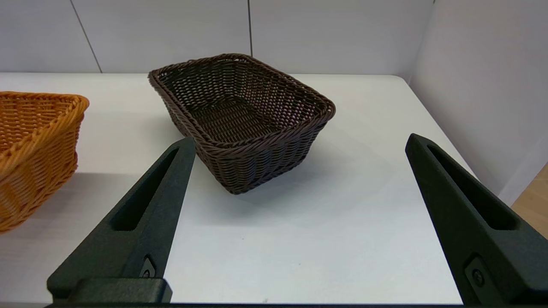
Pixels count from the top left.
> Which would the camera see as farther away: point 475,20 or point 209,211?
Point 475,20.
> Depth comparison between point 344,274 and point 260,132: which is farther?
Point 260,132.
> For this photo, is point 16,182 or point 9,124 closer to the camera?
Point 16,182.
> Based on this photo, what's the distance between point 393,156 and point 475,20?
~24.8 cm.
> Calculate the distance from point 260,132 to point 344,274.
~26.0 cm.
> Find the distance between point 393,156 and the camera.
~41.8 cm.
